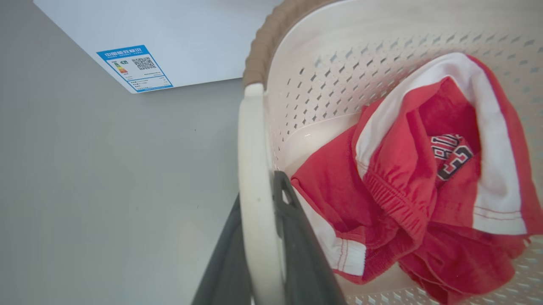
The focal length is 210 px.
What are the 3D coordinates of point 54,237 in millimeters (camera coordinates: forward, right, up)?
(243, -269, -94)

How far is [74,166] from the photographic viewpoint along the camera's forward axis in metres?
0.266

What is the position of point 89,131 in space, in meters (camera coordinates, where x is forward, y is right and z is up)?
(0.272, -0.244, 0.041)

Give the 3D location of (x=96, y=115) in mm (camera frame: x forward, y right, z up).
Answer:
(274, -236, 63)

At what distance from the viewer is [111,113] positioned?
0.271 meters

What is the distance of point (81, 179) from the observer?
0.260 metres

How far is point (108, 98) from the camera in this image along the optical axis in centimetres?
27.5

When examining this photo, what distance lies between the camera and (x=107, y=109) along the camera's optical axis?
273 millimetres

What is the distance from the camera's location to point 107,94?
10.85 inches

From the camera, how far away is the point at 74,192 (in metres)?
0.256

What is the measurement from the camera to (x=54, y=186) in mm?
261

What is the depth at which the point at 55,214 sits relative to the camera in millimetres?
251
